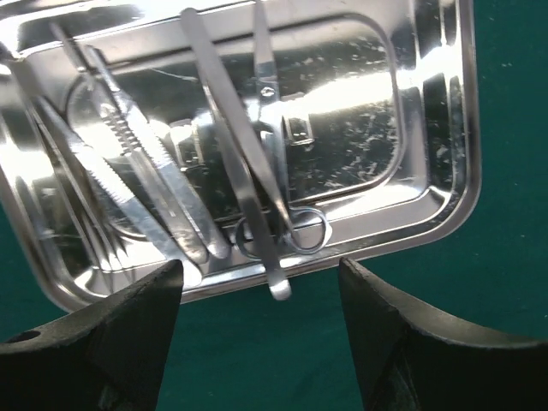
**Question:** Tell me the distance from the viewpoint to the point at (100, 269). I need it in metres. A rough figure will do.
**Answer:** 0.19m

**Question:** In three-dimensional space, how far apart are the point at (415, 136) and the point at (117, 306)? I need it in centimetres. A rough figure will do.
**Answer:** 17cm

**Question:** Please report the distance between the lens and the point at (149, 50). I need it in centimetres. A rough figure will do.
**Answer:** 16cm

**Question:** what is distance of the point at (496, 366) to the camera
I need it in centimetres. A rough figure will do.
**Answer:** 5cm

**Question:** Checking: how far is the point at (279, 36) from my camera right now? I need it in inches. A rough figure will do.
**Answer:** 7in

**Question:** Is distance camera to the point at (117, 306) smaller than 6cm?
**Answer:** no

